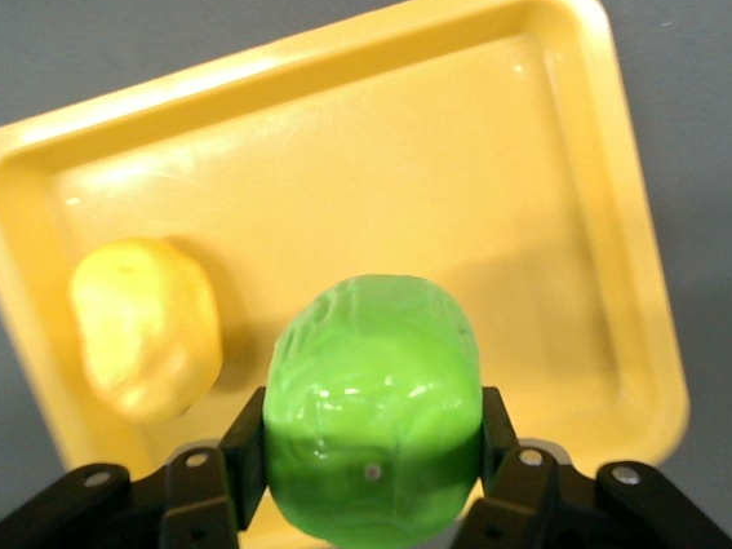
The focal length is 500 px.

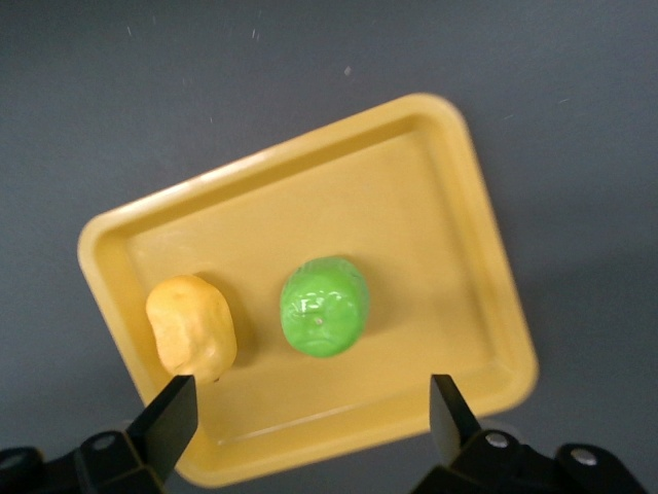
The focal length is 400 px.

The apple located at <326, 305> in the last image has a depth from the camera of 27 cm.
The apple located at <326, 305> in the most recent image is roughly 6 cm across.
